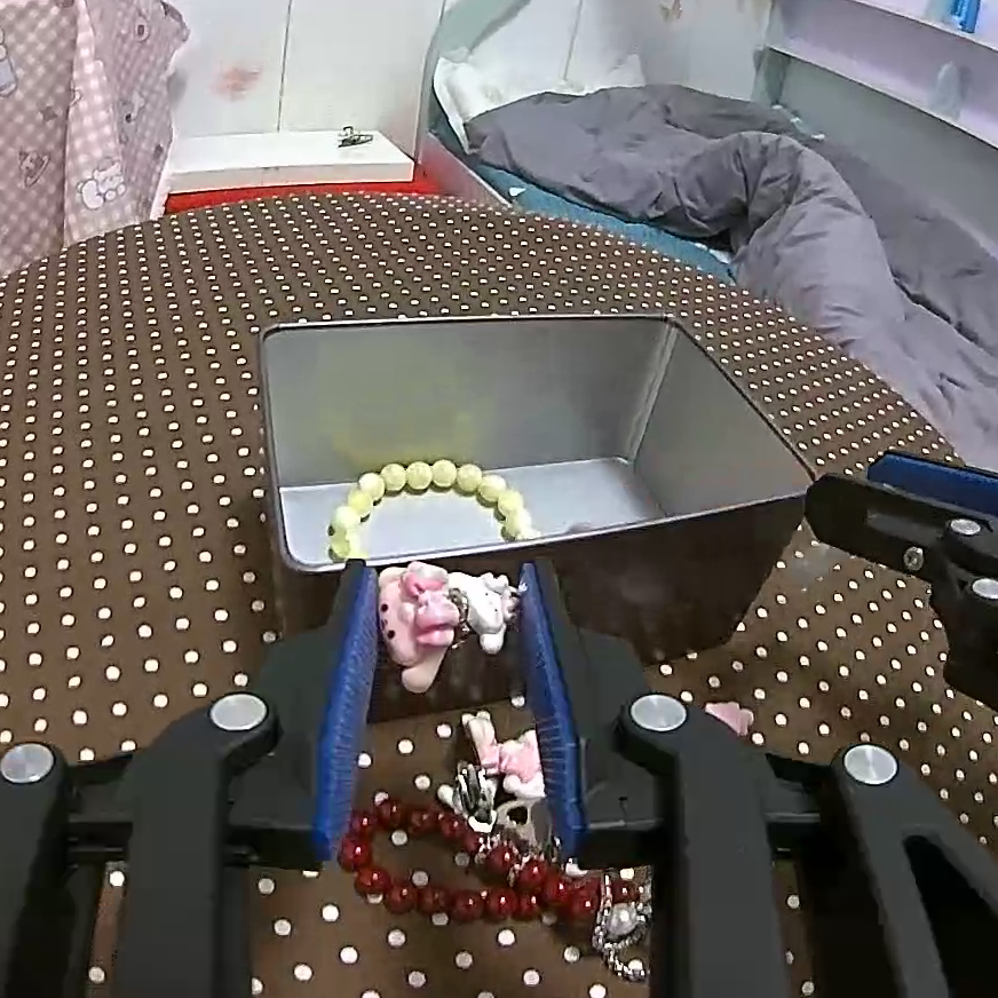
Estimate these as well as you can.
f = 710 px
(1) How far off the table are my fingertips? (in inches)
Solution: Around 2.7 inches
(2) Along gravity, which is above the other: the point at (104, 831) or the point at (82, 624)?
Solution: The point at (104, 831)
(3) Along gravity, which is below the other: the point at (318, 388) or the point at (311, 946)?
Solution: The point at (311, 946)
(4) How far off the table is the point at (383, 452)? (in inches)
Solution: Around 0.6 inches
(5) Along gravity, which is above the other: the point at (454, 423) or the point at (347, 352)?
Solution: The point at (347, 352)
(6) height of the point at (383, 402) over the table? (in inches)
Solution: Around 1.5 inches
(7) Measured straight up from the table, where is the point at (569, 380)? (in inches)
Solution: Around 1.6 inches
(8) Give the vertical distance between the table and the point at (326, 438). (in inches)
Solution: Around 1.0 inches
